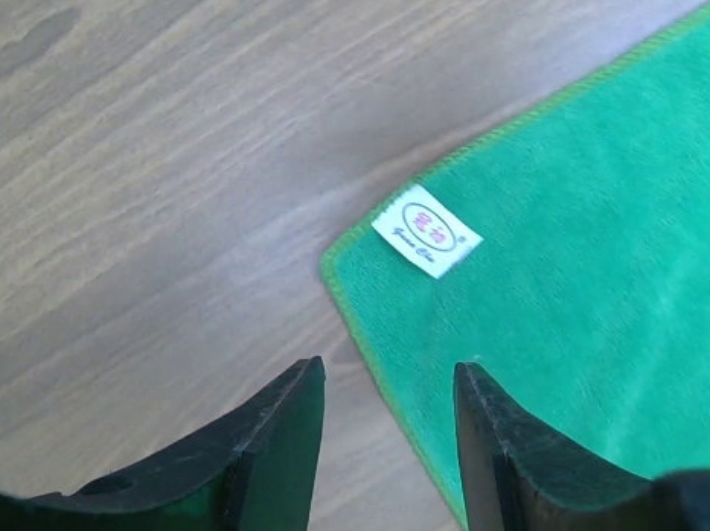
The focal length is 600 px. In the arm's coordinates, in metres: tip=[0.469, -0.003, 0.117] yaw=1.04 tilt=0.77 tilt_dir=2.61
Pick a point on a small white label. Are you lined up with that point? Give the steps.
Small white label: pixel (418, 225)
Spot straight below the gripper: (396, 317)
Error right in the image ≈ 0.010 m
Error up in the image ≈ 0.037 m
Image right, in the arm's axes = (cos(yaw), sin(yaw)) = (cos(1.04), sin(1.04)) = (0.506, 0.862)
Image up, in the arm's axes = (-sin(yaw), cos(yaw)) = (-0.862, 0.506)
Move = error right * image right + error up * image up = 0.010 * (0.506, 0.862) + 0.037 * (-0.862, 0.506) = (-0.027, 0.027) m
New position = tip + move = (0.469, -0.003) + (-0.027, 0.027) = (0.442, 0.024) m
Distance to move = sqrt((-0.027)^2 + 0.027^2) = 0.038 m
Lined up (within 0.02 m)? 0.038 >= 0.02, so no
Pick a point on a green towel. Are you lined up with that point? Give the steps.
Green towel: pixel (675, 289)
Spot straight below the gripper: (396, 317)
Error right in the image ≈ 0.116 m
Error up in the image ≈ 0.010 m
Image right, in the arm's axes = (cos(yaw), sin(yaw)) = (cos(1.04), sin(1.04)) = (0.506, 0.862)
Image up, in the arm's axes = (-sin(yaw), cos(yaw)) = (-0.862, 0.506)
Move = error right * image right + error up * image up = 0.116 * (0.506, 0.862) + 0.010 * (-0.862, 0.506) = (0.050, 0.105) m
New position = tip + move = (0.469, -0.003) + (0.050, 0.105) = (0.519, 0.102) m
Distance to move = sqrt(0.050^2 + 0.105^2) = 0.116 m
Lined up (within 0.02 m)? 0.116 >= 0.02, so no
